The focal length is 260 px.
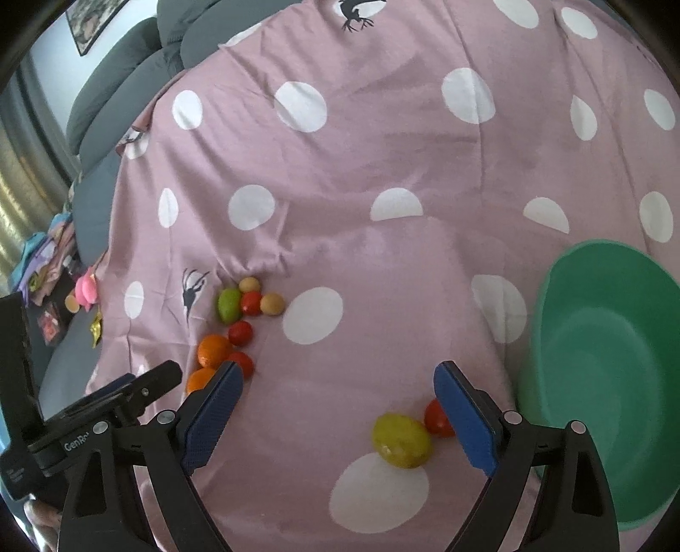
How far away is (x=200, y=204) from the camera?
0.325 metres

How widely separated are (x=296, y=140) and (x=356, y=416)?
0.312 metres

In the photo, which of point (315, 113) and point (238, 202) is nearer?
point (315, 113)

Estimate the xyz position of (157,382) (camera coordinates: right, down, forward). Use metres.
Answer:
(-0.117, 0.059, 0.132)

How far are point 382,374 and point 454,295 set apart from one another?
0.292 feet

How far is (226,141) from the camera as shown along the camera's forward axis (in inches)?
12.00

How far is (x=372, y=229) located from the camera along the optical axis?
0.922 ft

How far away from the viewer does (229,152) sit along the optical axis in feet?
1.035

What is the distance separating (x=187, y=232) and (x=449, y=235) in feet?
1.236

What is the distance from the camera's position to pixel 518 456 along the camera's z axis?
5.0 cm

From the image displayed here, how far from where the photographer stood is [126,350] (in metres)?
0.341

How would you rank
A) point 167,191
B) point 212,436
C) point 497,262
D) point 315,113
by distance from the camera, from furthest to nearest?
1. point 167,191
2. point 315,113
3. point 497,262
4. point 212,436

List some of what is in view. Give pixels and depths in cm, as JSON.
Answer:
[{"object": "green bowl", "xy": [553, 298], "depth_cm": 14.3}, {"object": "red tomato", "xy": [437, 418], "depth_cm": 15.0}, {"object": "yellow-green fruit", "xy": [402, 439], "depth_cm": 14.9}]

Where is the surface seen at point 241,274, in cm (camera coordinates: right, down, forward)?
(-12.5, -2.1, 32.0)

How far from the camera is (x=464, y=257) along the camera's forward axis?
221 millimetres

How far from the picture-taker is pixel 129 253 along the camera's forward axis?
0.395 metres

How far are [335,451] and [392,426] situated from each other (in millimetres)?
56

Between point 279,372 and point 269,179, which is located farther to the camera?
point 269,179
